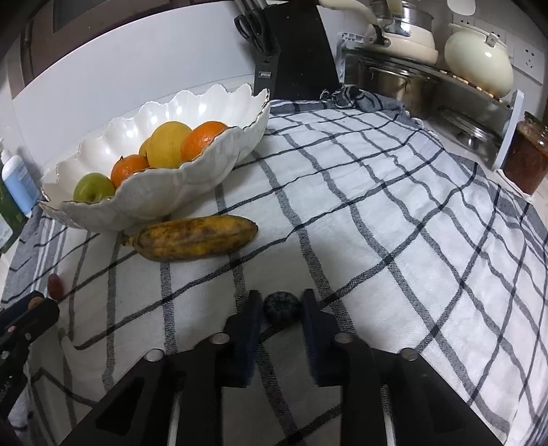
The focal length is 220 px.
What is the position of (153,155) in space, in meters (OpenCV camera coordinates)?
(-0.115, -0.066, 0.183)

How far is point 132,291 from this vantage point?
134 millimetres

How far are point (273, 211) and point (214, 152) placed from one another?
0.227ft

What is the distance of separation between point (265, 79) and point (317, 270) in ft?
1.180

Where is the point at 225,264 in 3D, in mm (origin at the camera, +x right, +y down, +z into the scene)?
(-33, 28, 147)

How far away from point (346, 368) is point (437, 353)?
0.086 meters

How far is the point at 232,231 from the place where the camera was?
0.141 metres

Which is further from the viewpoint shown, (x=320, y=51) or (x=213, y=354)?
(x=320, y=51)

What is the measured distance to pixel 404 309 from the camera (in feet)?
0.373

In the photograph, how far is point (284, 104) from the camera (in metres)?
0.346

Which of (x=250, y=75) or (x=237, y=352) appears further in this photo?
(x=250, y=75)

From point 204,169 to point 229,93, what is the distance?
0.199 meters

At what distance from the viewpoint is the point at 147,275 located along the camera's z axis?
0.144m

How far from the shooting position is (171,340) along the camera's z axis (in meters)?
0.110

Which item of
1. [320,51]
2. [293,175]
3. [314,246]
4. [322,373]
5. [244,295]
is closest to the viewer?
[322,373]

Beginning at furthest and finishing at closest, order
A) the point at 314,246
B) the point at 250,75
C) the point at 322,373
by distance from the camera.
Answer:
the point at 250,75, the point at 314,246, the point at 322,373

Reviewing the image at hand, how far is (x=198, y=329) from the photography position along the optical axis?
11.5 centimetres

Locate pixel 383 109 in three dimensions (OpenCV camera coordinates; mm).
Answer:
(205, -221, 345)

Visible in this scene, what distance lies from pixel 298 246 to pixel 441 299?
0.365 ft

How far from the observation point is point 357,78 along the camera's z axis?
0.419 m

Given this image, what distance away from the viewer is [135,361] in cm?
9.8

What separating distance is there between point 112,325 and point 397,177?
0.293 m

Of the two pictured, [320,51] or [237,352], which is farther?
[320,51]
